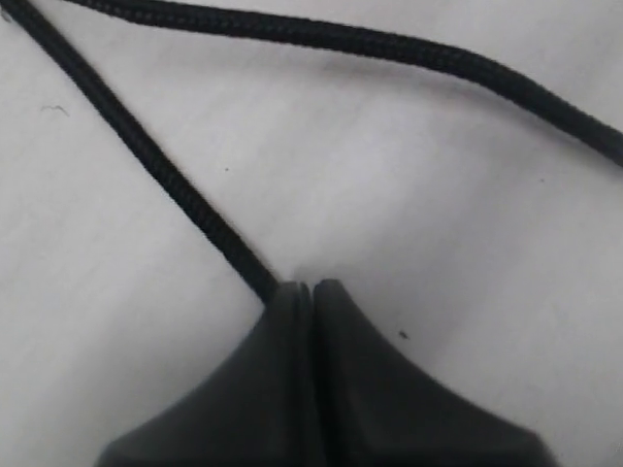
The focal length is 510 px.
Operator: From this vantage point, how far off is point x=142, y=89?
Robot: 138 mm
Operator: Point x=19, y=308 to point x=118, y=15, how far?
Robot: 83 mm
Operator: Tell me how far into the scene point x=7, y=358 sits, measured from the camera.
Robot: 136 mm
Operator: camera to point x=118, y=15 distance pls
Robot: 137 mm
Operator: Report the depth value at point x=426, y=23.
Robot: 136 mm
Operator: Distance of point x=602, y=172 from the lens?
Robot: 134 mm
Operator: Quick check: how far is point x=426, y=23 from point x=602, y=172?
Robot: 61 mm
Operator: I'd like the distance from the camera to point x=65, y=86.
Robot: 138 mm
